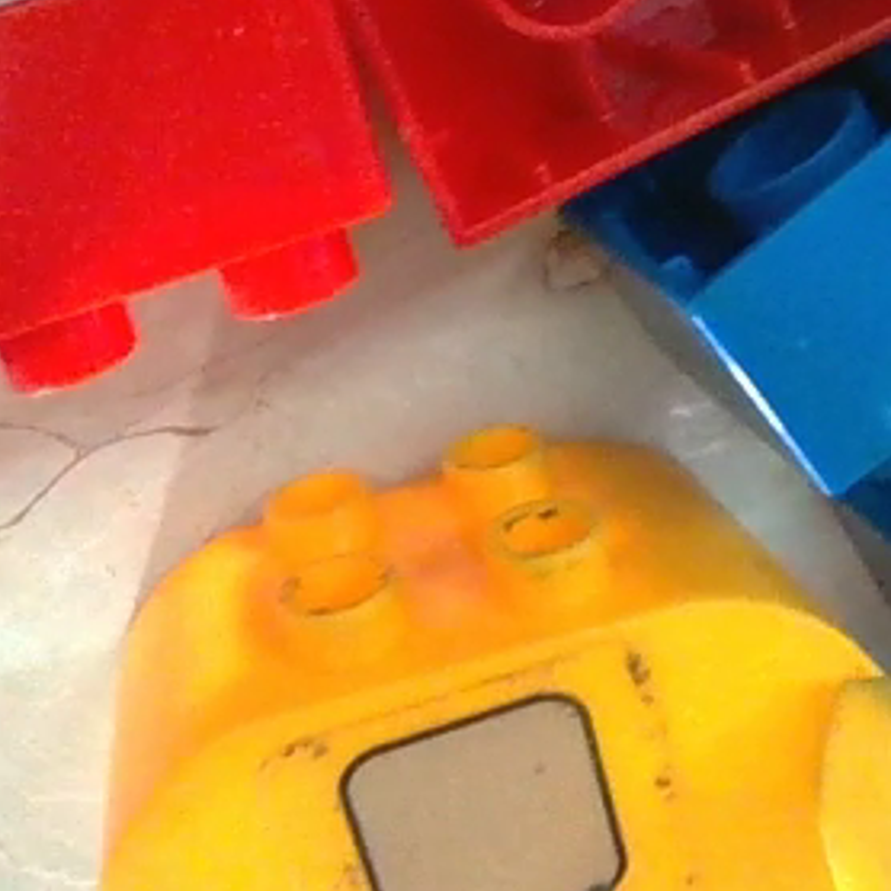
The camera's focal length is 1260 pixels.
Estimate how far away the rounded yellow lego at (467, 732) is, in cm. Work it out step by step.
Actual size: about 5.4 cm
Edges: (116, 732), (822, 732)
Size in the image = 822 - 116 = 706 px
Depth = focal length * actual size / size in the image = 1260 * 5.4 / 706 = 9.6 cm
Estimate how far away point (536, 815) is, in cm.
9.1
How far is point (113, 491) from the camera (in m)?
0.114
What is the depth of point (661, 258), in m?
0.094
